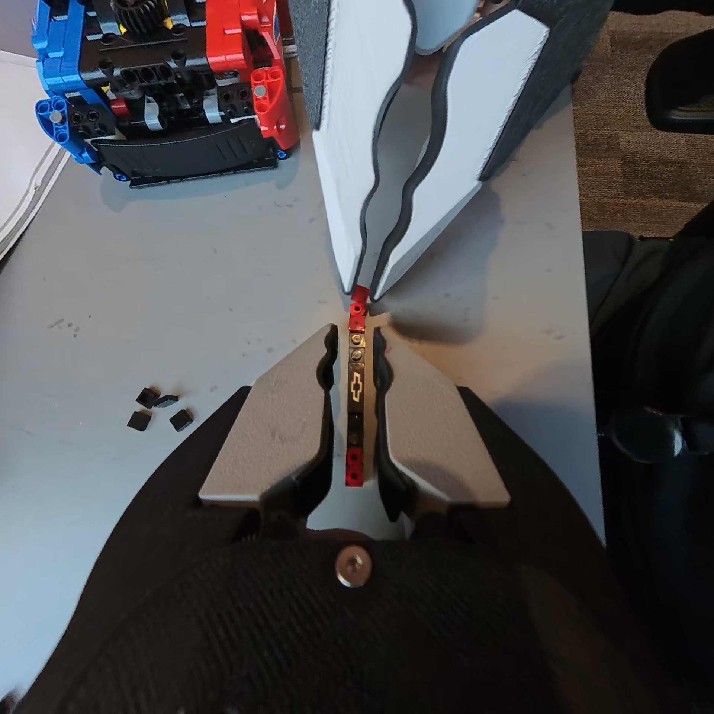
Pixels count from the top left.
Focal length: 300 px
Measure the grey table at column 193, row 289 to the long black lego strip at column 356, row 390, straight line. 10.7 cm
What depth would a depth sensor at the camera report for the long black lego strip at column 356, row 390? 14.0 cm
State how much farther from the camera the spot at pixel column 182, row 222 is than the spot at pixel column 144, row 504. 11.3 cm
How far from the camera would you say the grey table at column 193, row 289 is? 16.6 cm
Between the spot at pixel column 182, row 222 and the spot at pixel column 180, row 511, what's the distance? 17.2 cm
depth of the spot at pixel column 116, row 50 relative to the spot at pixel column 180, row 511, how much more 7.4 cm
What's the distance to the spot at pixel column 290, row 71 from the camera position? 19.5 cm
